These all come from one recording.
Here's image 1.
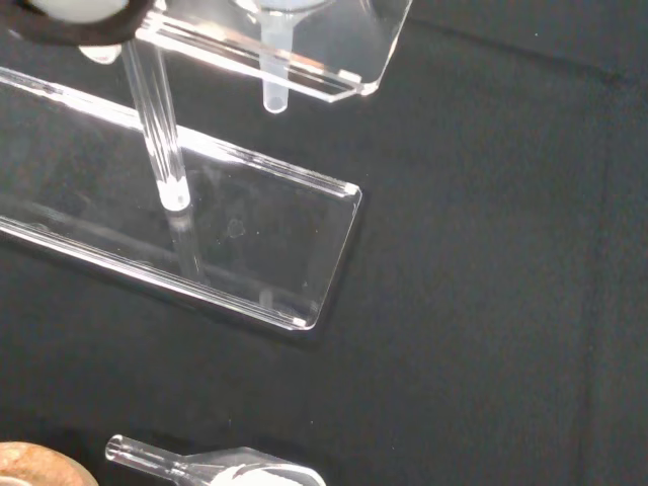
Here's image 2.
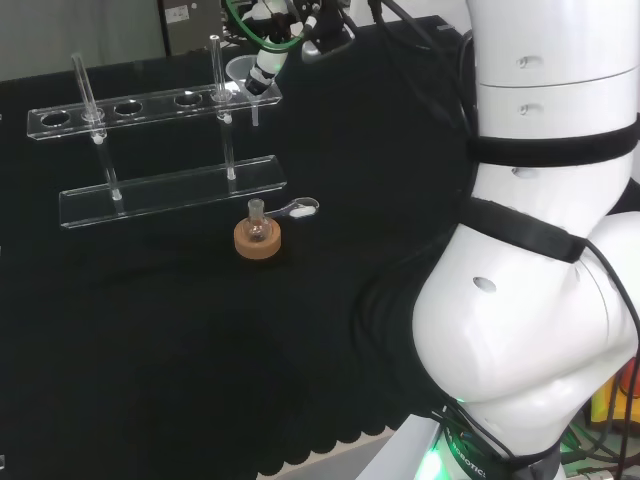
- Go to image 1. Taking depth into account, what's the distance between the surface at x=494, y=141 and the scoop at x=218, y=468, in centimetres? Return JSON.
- {"estimate_cm": 26.0}
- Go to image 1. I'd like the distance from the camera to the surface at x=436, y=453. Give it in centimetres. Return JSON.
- {"estimate_cm": 30.9}
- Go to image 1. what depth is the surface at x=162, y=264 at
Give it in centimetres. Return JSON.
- {"estimate_cm": 33.7}
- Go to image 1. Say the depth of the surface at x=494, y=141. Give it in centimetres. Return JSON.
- {"estimate_cm": 40.1}
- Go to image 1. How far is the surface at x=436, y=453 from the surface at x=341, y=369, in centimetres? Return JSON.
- {"estimate_cm": 6.2}
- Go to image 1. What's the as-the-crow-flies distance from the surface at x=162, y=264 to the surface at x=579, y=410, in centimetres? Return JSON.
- {"estimate_cm": 23.4}
